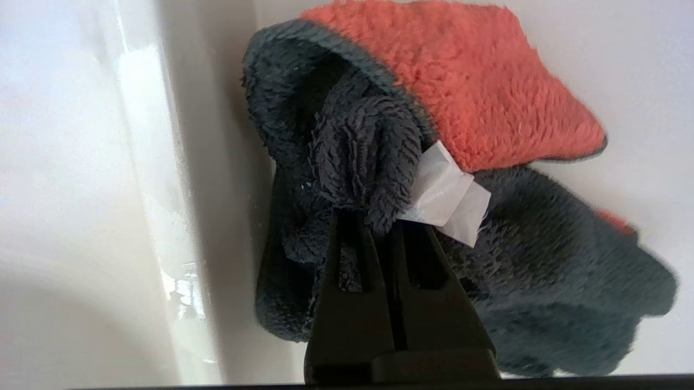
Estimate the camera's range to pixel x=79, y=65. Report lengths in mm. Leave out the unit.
174
